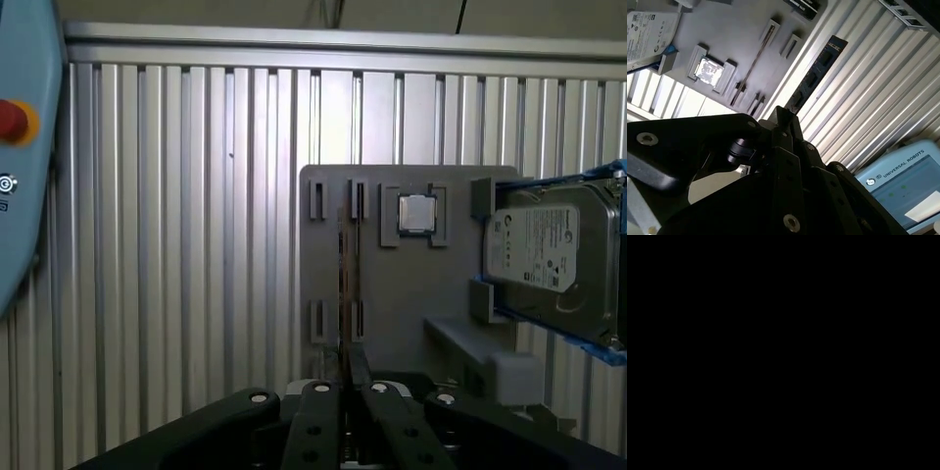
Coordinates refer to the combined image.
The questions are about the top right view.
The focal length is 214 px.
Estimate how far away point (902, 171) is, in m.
0.383
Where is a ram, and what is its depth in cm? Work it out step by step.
Position in the image: (817, 70)
Endpoints: (790, 108), (840, 38)
Apparent size = sqrt((840 - 790)^2 + (108 - 38)^2) = 86 px
Actual size: about 5.7 cm
Distance from the camera = focal length * actual size / apparent size = 214 * 5.7 / 86 = 14.2 cm
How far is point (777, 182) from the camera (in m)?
0.076
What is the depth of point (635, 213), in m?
0.068
